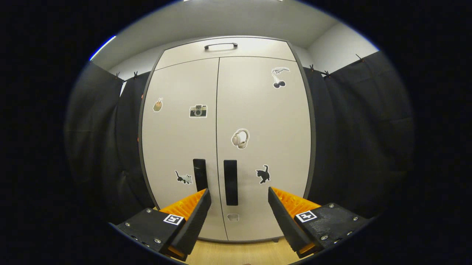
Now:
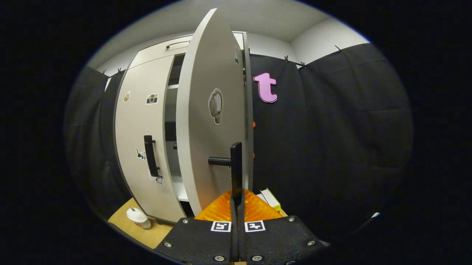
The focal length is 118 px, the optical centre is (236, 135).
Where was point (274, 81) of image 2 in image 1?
hidden
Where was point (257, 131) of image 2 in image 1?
hidden
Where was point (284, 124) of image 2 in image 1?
hidden
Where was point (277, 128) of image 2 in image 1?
hidden
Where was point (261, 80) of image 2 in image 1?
hidden
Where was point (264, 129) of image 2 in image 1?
hidden
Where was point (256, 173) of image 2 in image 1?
hidden
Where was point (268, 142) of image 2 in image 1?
hidden
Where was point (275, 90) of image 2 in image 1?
hidden
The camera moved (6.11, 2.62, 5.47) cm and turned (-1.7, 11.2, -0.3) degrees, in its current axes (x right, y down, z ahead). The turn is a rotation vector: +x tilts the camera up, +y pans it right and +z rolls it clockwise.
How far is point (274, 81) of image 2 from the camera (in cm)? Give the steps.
Same point in image 1: hidden, so can't triangulate
Estimated depth ≈ 40.8 cm
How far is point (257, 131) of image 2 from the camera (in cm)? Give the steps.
Same point in image 1: hidden, so can't triangulate
Estimated depth ≈ 41.4 cm
